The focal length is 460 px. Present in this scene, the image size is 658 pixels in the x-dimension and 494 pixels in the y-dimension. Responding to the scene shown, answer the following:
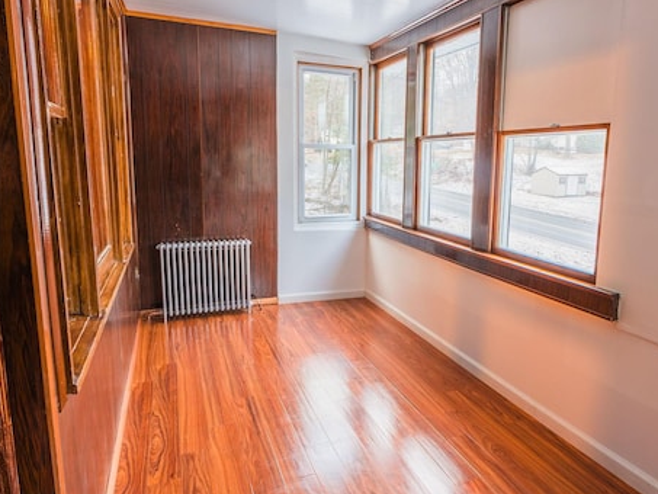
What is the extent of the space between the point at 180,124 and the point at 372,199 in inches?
74.7

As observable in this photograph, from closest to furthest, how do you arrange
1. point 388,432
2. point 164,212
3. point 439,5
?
1. point 388,432
2. point 439,5
3. point 164,212

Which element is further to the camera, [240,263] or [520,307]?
[240,263]

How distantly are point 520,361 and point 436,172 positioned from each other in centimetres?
159

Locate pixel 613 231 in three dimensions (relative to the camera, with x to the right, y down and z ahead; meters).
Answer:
(1.29, -0.07, 1.97)

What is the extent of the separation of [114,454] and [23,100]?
1.72 meters

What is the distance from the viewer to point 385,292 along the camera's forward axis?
14.4 ft

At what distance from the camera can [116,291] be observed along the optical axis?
2333 millimetres

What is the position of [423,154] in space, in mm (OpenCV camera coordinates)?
(772, -749, 3662)

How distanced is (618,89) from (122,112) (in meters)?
3.13

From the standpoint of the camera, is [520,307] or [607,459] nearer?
[607,459]

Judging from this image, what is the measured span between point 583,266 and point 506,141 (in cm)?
91

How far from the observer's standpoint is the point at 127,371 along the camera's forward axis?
115 inches

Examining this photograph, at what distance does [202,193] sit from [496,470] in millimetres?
3209

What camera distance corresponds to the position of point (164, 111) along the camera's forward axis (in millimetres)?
4000

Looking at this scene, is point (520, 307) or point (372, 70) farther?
point (372, 70)

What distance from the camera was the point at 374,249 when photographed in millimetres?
4592

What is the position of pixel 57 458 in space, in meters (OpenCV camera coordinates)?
(-0.66, 0.52, 1.23)

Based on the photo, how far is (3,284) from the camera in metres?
1.09

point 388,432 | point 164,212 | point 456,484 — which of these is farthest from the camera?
point 164,212

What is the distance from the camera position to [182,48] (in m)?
3.93

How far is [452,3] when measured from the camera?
3007 millimetres

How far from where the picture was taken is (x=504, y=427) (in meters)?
2.42
